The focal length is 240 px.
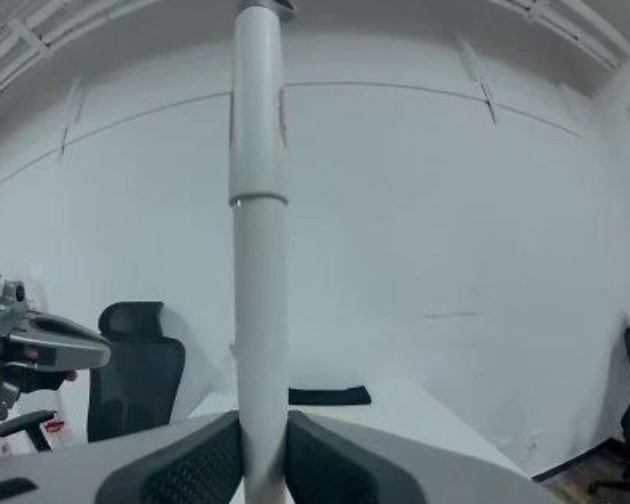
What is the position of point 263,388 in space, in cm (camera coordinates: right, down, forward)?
(-1.8, 5.0, 7.7)

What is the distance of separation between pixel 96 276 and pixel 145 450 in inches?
50.78

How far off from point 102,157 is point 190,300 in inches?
37.41

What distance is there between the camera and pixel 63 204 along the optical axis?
92.2 centimetres

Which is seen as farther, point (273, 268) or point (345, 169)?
point (345, 169)

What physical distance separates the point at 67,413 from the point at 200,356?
0.97 m

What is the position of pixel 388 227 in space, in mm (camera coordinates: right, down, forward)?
(287, -100, 963)

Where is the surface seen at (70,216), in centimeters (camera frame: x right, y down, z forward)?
(-127.7, -26.5, 91.3)

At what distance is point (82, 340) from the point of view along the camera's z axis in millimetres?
159

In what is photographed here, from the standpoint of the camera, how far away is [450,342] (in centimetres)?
90.4

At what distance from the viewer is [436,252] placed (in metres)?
0.96

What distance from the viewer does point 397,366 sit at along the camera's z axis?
0.88m

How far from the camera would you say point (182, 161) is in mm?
972

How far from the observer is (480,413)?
2.821 ft

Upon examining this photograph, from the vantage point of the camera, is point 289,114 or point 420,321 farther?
point 289,114

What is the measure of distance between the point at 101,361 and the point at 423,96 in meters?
1.46

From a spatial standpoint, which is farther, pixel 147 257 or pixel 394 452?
pixel 147 257

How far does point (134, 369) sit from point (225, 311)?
1.476 ft

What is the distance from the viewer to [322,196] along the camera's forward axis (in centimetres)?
97.1

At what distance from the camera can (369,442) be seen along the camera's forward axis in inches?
2.58

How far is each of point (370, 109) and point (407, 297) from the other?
0.82 m
